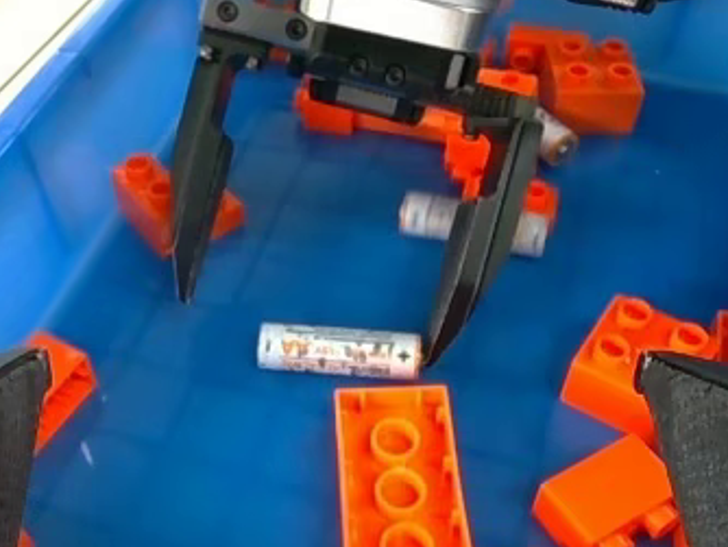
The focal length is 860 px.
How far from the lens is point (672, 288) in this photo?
0.27 m

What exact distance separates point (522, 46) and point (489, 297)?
0.12m

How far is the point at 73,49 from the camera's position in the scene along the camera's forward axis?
9.68 inches

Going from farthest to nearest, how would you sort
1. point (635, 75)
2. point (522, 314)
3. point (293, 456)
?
point (635, 75)
point (522, 314)
point (293, 456)

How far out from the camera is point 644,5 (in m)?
0.23

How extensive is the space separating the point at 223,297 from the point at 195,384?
0.03 metres

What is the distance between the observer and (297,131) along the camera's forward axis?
0.31 meters

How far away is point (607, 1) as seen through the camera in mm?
228

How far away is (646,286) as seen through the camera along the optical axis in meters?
0.27

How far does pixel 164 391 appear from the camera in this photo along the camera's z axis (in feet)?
0.76

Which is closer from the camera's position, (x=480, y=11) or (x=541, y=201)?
(x=480, y=11)

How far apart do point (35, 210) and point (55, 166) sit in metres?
0.01

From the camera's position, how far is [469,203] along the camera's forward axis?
23.6 centimetres

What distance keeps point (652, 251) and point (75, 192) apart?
17.7 centimetres

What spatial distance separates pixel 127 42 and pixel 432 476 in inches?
6.49

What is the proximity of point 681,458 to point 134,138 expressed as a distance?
226 mm

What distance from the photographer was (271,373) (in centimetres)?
23.8

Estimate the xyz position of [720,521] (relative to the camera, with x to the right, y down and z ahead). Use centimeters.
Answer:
(3.5, 2.4, 8.7)

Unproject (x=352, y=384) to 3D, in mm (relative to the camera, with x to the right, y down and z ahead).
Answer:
(-4, 31, 236)

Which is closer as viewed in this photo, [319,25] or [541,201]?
[319,25]

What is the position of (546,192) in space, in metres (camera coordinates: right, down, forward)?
(0.055, -0.024, 0.274)

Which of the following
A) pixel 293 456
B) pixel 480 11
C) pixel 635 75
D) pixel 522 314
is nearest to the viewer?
pixel 480 11

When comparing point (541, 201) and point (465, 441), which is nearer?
point (465, 441)
